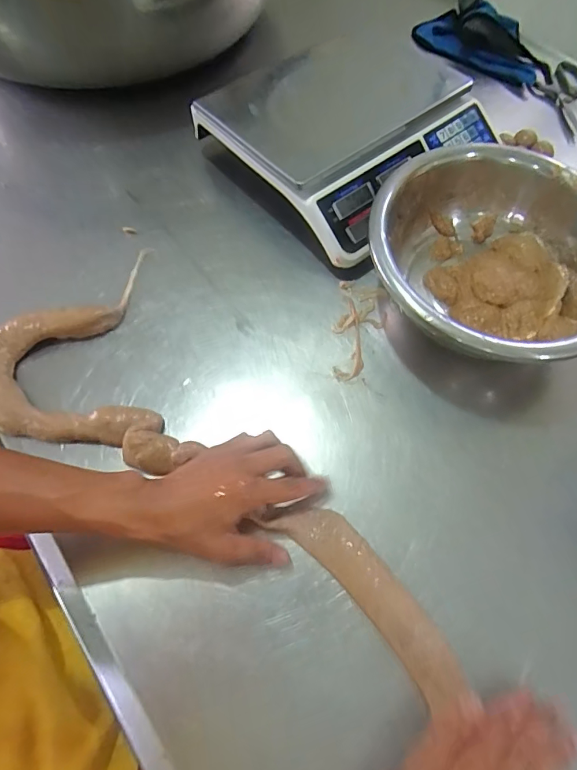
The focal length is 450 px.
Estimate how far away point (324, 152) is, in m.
0.588
